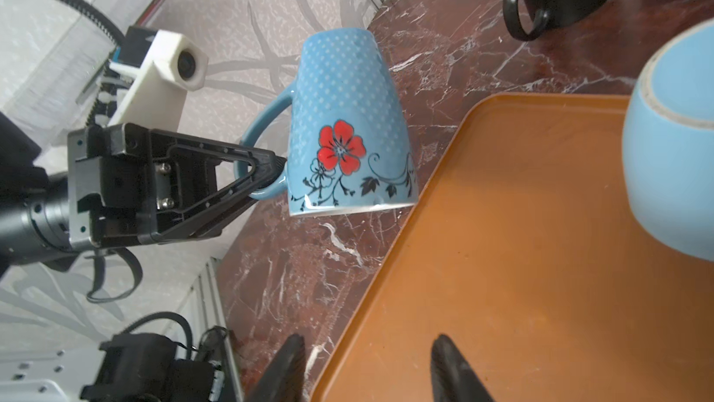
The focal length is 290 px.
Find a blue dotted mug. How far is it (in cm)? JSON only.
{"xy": [347, 119], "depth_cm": 16.1}
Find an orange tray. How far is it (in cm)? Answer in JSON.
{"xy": [545, 277], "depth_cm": 21.8}
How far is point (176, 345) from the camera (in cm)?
40.1
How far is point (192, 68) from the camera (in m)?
0.225
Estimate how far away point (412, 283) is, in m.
0.293
